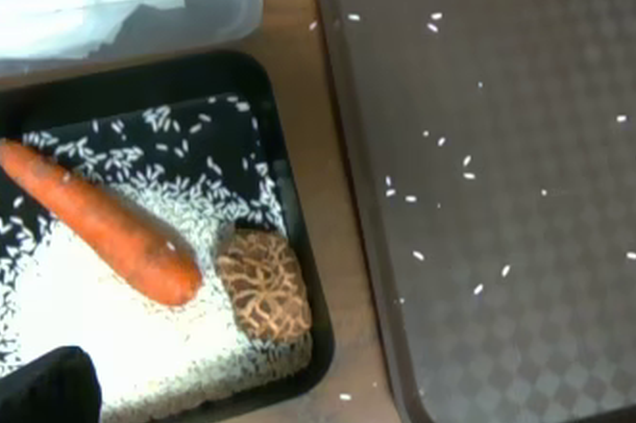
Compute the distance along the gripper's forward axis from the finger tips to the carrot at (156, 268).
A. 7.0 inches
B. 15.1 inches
A
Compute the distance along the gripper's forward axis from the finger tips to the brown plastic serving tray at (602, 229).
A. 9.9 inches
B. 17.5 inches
A
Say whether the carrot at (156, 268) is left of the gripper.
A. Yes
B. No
A
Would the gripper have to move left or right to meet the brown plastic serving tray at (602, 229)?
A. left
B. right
B
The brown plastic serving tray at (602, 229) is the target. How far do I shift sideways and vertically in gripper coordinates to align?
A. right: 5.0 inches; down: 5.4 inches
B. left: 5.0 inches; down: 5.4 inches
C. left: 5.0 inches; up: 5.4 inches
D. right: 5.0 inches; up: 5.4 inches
A
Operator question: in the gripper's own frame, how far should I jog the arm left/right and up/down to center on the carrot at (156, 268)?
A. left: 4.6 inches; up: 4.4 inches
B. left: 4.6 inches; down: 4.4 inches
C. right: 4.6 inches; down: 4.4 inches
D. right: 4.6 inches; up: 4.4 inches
B
